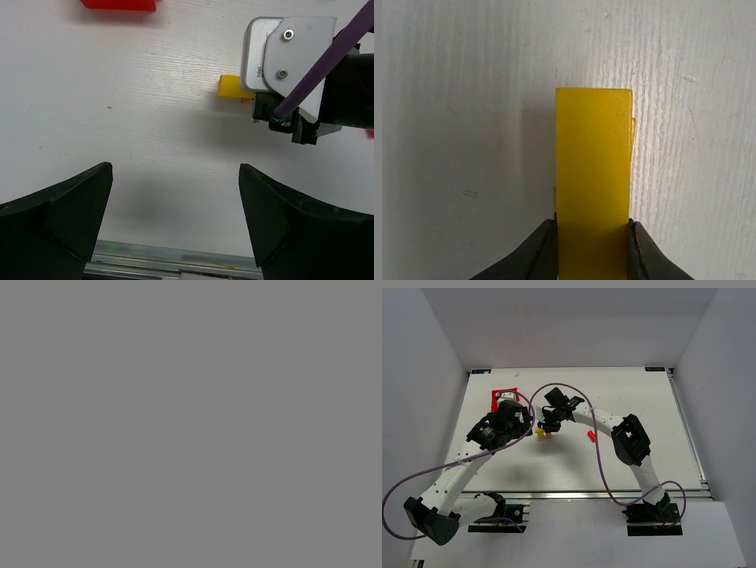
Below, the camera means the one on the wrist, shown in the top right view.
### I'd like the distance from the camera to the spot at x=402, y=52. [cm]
About 19.4 cm.

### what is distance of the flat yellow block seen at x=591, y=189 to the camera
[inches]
About 5.2 in.

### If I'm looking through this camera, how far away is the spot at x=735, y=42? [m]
About 0.199 m.

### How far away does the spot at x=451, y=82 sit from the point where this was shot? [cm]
About 19.6 cm.

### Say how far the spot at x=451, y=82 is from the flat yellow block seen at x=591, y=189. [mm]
About 98 mm.

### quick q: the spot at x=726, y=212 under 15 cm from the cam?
Nope.

